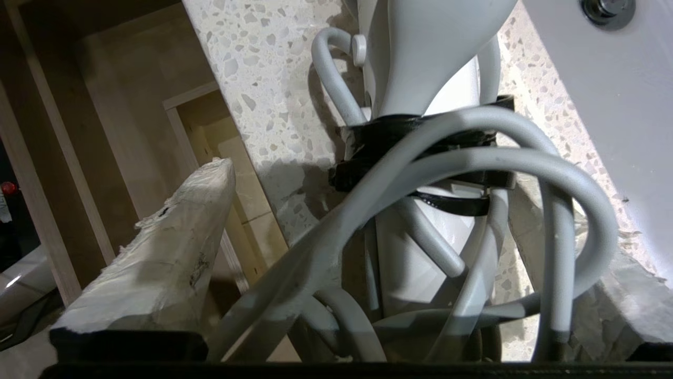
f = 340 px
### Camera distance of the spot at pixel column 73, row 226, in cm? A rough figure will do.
53

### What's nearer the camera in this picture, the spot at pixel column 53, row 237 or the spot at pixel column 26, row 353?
spot at pixel column 53, row 237

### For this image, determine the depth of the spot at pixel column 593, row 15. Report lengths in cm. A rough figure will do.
32

